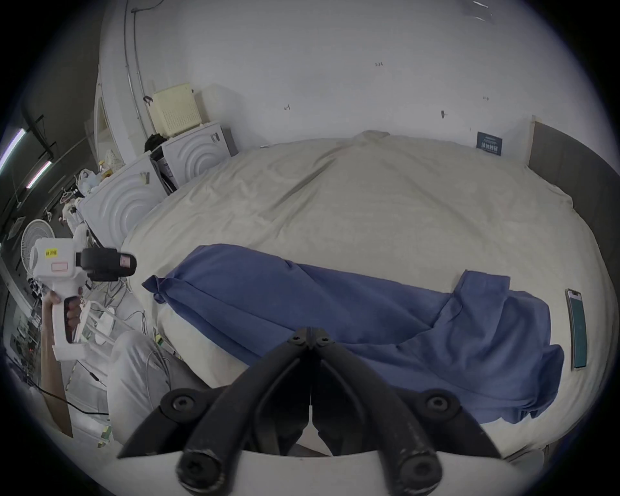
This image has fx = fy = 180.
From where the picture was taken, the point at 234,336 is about 19 centimeters away.
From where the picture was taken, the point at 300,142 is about 101 centimeters away.
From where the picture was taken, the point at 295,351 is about 8 centimeters away.
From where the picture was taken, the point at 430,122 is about 71 centimeters away.
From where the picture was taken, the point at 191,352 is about 21 centimeters away.
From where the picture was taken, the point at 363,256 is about 28 centimeters away.
